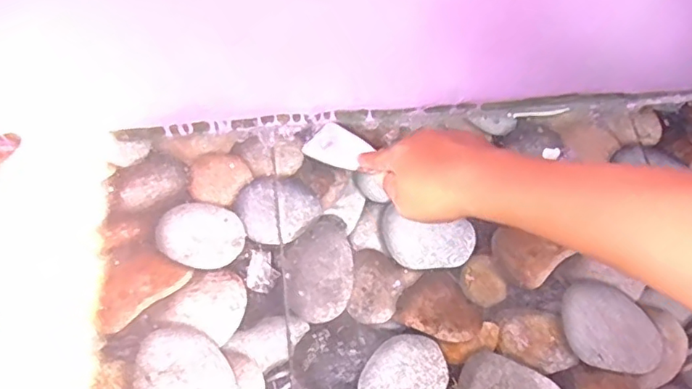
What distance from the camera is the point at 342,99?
590 millimetres

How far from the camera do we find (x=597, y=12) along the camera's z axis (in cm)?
51.7

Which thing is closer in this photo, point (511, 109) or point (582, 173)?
point (582, 173)

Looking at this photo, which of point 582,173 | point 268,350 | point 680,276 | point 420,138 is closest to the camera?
point 680,276

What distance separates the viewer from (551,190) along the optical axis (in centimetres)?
35.2

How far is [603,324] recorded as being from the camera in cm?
53.6

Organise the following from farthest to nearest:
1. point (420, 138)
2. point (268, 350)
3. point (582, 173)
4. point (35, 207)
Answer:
point (35, 207) > point (268, 350) > point (420, 138) > point (582, 173)

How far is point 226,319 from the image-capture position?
0.524m

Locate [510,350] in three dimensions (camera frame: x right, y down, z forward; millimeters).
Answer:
(152, 144, 523)

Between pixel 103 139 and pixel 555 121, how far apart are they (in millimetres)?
492

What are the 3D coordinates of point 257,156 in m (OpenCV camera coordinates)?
(-0.094, -0.040, 0.598)

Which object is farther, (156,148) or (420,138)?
(156,148)

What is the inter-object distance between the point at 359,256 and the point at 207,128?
8.48 inches

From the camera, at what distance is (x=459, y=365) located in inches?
20.26

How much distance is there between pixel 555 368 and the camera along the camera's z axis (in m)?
0.518

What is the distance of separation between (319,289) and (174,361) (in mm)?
146

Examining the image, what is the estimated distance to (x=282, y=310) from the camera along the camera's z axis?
53.0 centimetres

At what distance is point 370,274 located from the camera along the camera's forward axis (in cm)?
54.6

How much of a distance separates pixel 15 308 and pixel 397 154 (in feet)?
1.241

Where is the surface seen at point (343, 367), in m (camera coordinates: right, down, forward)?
(-0.002, 0.157, 0.512)

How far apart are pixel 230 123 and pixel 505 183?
13.11 inches

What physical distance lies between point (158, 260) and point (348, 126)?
23.9 cm

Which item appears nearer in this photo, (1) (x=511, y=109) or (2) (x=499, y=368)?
(2) (x=499, y=368)
